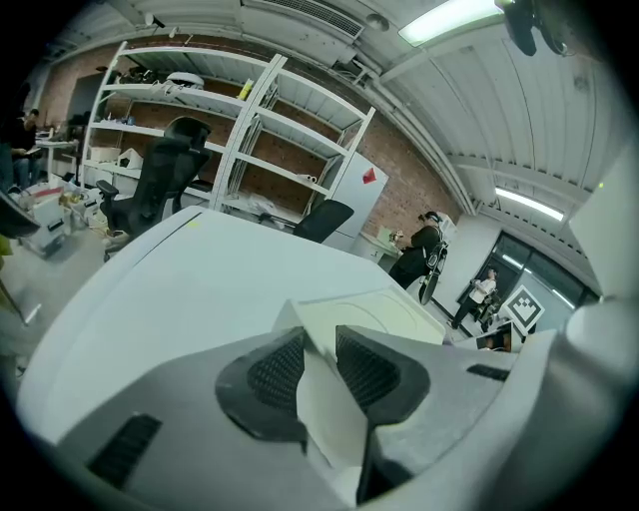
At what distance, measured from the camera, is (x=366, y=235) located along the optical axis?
247.9 centimetres

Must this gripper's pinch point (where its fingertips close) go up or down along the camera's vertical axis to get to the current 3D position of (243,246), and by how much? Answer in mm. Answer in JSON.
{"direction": "up", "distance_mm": 70}

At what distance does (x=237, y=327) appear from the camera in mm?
159

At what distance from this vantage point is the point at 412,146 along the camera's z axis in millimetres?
2074

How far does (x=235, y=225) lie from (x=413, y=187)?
3.114 meters

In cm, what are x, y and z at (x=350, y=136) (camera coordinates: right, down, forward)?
(41.2, -164.0, 178.3)

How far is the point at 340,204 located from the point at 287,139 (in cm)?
127.2

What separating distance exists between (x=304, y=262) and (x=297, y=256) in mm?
28

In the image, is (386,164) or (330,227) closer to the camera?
(330,227)

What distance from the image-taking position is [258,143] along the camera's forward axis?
1.534 meters

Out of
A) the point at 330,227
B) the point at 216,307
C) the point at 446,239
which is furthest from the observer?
the point at 446,239

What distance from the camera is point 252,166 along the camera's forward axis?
165.8 centimetres

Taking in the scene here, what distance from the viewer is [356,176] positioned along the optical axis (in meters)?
1.490

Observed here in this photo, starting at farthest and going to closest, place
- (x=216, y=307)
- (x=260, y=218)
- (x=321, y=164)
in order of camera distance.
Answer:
(x=321, y=164)
(x=260, y=218)
(x=216, y=307)

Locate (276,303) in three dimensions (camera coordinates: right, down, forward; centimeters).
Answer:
(-7.2, 8.1, 22.7)

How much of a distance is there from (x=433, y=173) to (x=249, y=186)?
11.078ft

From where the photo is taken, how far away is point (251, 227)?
44.6cm

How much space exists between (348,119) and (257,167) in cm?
124.3

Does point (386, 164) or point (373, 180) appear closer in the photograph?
point (373, 180)

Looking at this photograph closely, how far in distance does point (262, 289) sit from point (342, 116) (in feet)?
6.420

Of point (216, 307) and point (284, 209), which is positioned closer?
point (216, 307)

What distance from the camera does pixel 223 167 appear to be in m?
1.063

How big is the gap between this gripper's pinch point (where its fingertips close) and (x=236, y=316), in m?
0.136

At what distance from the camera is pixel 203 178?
4.905 feet

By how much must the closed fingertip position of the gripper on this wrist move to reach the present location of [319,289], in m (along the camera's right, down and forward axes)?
(-0.013, 0.027, 0.212)

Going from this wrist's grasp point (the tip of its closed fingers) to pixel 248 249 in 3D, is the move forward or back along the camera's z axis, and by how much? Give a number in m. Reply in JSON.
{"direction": "forward", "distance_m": 0.218}

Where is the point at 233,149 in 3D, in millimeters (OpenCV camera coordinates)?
(-751, -886, 1026)
